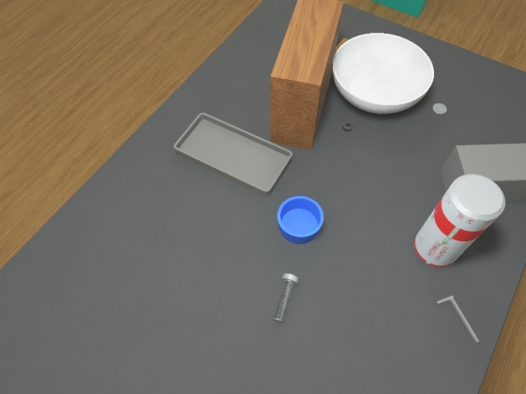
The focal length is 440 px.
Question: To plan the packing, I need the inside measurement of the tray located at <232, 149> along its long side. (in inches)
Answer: about 5.8 inches

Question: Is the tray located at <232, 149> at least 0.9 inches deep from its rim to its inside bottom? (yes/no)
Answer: no

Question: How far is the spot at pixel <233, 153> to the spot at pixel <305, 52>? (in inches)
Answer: about 6.7 inches

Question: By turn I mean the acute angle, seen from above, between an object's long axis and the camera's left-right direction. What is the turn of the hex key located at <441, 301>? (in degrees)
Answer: about 70°

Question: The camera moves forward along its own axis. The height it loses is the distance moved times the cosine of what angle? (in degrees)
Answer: about 30°

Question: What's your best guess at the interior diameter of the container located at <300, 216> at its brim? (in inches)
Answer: about 2.0 inches

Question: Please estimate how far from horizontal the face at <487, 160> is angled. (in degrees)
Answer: about 0°

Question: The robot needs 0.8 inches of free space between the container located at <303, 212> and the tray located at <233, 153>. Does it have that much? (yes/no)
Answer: yes

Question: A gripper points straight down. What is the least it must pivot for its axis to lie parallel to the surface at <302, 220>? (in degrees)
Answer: about 90°

